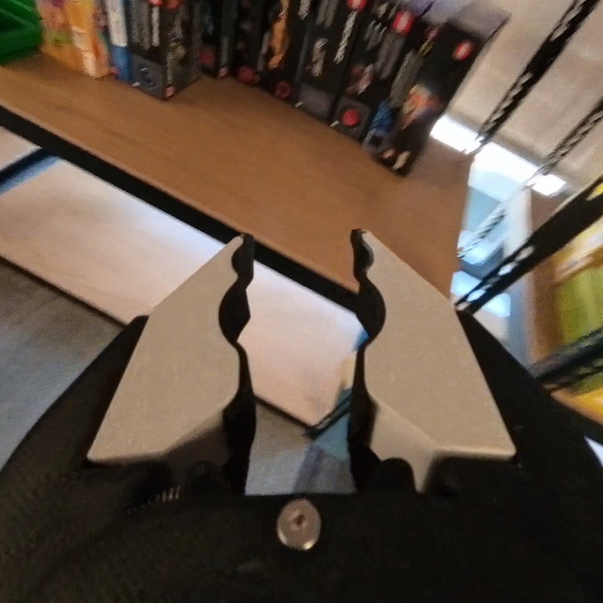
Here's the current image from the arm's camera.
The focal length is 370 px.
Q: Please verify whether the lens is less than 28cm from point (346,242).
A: Nope.
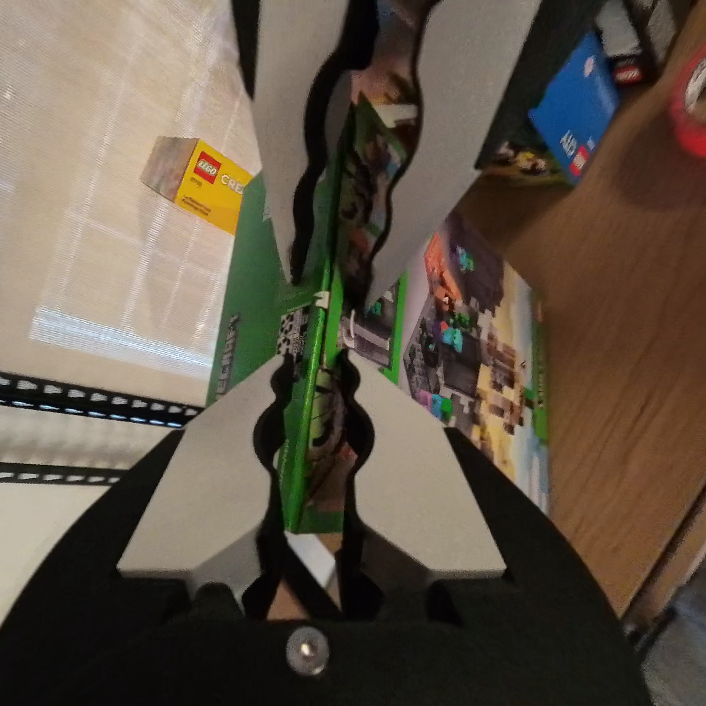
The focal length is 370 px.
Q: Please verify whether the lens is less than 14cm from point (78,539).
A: Yep.
